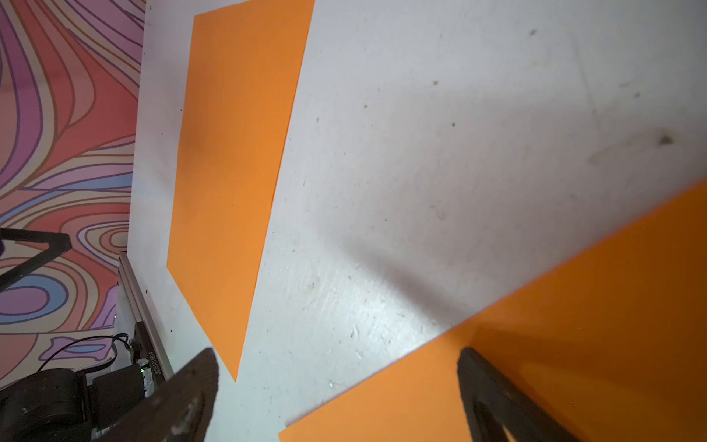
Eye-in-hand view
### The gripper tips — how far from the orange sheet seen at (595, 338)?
around 84 millimetres

